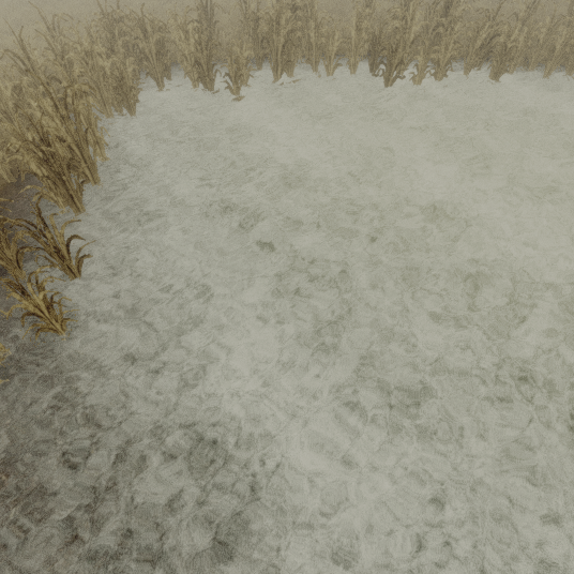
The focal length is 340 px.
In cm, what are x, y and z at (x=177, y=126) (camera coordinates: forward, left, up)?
(846, 274, 400)

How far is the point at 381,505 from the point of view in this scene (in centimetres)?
339

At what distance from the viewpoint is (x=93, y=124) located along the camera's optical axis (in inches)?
268

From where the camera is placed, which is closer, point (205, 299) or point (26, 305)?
point (26, 305)

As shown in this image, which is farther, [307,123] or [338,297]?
[307,123]

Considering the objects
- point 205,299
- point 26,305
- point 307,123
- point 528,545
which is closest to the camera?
point 528,545

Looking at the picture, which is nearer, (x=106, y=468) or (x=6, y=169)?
(x=106, y=468)

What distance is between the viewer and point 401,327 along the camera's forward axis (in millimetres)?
4751

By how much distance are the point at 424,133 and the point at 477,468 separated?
7422 millimetres

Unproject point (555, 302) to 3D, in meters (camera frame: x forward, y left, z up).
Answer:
(5.06, -3.95, -0.22)

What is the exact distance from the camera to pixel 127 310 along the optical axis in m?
4.85

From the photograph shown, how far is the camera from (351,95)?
950 cm

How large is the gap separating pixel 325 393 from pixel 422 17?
1448 cm

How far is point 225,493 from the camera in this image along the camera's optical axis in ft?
11.3

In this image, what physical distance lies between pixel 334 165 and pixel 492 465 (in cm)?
599

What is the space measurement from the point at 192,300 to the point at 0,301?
8.94 feet

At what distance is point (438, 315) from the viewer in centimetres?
490

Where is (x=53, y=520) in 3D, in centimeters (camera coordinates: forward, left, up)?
(328, 221, -221)

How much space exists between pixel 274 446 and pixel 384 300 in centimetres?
256

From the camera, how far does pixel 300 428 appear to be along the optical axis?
385 cm

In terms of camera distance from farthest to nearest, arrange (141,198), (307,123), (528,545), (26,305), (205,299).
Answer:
(307,123)
(141,198)
(205,299)
(26,305)
(528,545)

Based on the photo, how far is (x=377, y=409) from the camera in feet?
13.1

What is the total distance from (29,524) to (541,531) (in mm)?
4816
